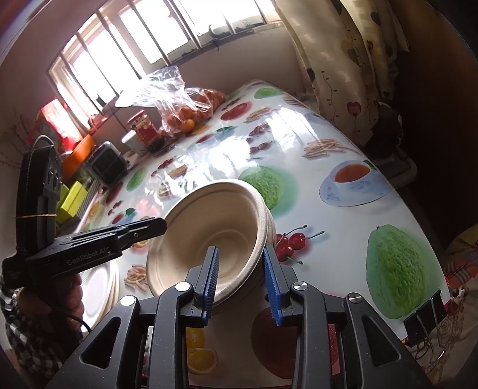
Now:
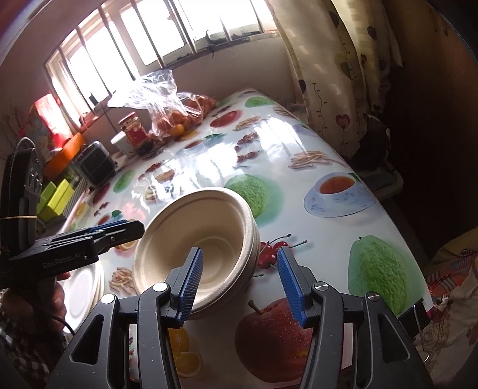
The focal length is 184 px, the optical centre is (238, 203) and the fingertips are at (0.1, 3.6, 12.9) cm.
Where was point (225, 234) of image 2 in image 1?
[239, 226]
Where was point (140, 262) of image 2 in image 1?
[155, 259]
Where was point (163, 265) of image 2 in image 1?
[178, 261]
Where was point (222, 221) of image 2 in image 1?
[236, 214]
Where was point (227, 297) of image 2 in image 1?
[243, 292]
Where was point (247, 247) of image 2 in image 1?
[261, 239]
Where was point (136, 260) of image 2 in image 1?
[151, 257]
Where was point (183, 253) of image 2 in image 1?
[197, 248]
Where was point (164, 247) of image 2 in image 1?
[178, 242]
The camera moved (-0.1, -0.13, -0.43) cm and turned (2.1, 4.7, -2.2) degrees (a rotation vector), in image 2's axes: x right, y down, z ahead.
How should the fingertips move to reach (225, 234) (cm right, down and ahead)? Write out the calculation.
Match in image 1: (239, 226)
Lens distortion: small
Corrected for the turn = (239, 226) rotated by (-2.1, -4.7, 2.2) degrees = (223, 233)
Parallax in x = 223 - 225 = -2 px, too small to triangulate
Estimated depth: about 20.2 cm
Right of the camera = (x - centre x) * depth / focal length = (225 - 238) * 20.2 / 184 = -1.4 cm
Down from the camera = (y - centre y) * depth / focal length = (234 - 203) * 20.2 / 184 = 3.4 cm
From the fingertips = (right, down, depth) - fingertips = (-1.4, 3.4, 20.2) - (0.1, 3.6, 12.9) = (-1.5, -0.2, 7.3) cm
Is that point where the fingertips would close? no
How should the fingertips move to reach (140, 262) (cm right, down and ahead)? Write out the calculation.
Match in image 1: (155, 259)
Lens distortion: too large to triangulate
Estimated depth: about 16.9 cm
Right of the camera: about -10.4 cm
Down from the camera: about 6.3 cm
From the fingertips = (right, down, depth) - fingertips = (-10.4, 6.3, 16.9) - (0.1, 3.6, 12.9) = (-10.5, 2.7, 4.0) cm
Is that point where the fingertips would close? no
